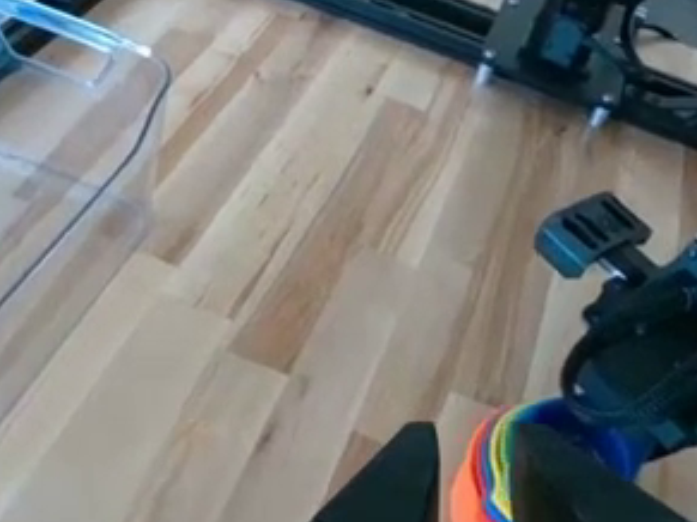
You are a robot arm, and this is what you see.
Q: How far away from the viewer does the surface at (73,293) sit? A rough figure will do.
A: I'd say 46 cm.
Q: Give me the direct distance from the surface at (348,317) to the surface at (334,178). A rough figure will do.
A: Best guess: 13 cm.
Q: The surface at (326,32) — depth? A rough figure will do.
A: It's roughly 69 cm from the lens.
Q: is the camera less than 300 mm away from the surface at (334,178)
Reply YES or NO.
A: NO.
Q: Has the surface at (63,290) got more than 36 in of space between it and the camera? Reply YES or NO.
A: NO.
